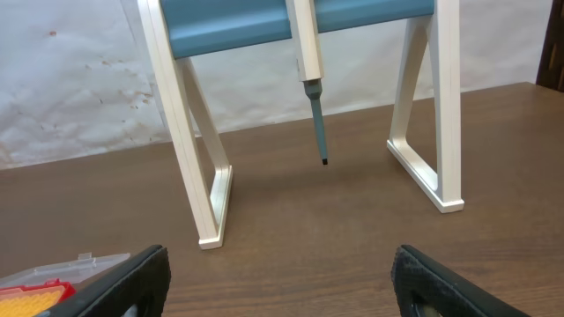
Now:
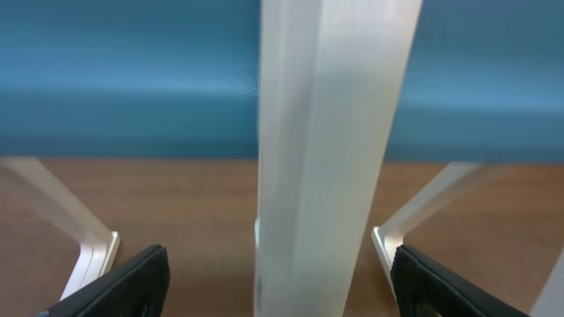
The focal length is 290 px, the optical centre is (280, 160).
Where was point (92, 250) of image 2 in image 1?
[221, 169]
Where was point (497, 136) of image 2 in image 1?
[372, 16]
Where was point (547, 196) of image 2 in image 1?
[534, 110]
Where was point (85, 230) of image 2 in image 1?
[218, 154]
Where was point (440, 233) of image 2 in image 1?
hidden
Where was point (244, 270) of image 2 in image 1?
[307, 173]
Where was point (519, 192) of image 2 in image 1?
[509, 111]
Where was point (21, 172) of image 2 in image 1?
[202, 102]
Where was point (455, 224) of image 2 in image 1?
hidden
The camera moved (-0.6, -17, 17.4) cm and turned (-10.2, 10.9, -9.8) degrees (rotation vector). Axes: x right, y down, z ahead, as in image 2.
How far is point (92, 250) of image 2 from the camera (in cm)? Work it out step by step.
Same point in image 1: (221, 169)
Lens distortion: small
Corrected for the turn = (221, 169) rotated by (10.2, -10.9, 9.8) degrees = (163, 100)
Disparity in y = 100 - 250 = -150 px
Pixels from centre = 100 - 160 = -60 px
Depth = (focal length * move down - pixels from centre * move ahead) / disparity = (290 * (-17) - (-60) * 17.4) / (-150) = (-4930 - (-1044)) / (-150) = -3886 / (-150) = 25.9 cm
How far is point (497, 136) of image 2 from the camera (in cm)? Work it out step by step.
Same point in image 1: (372, 16)
Lens distortion: small
Corrected for the turn = (372, 16) rotated by (10.2, -10.9, 9.8) degrees = (349, -30)
Disparity in y = -30 - 136 = -166 px
Pixels from centre = -30 - 160 = -190 px
Depth = (focal length * move down - pixels from centre * move ahead) / disparity = (290 * (-17) - (-190) * 17.4) / (-166) = (-4930 - (-3306)) / (-166) = -1624 / (-166) = 9.8 cm
